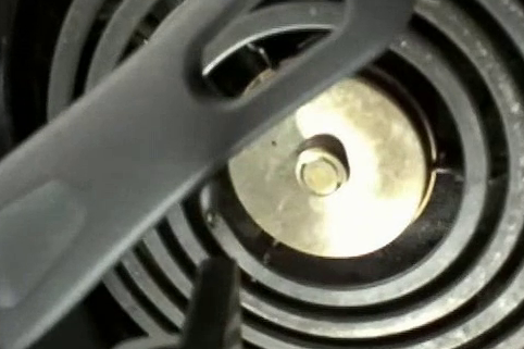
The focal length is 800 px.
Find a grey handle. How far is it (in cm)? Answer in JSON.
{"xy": [27, 238], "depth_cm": 17.7}
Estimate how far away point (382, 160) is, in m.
0.23
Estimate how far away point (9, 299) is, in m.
0.19
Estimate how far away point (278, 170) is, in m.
0.24
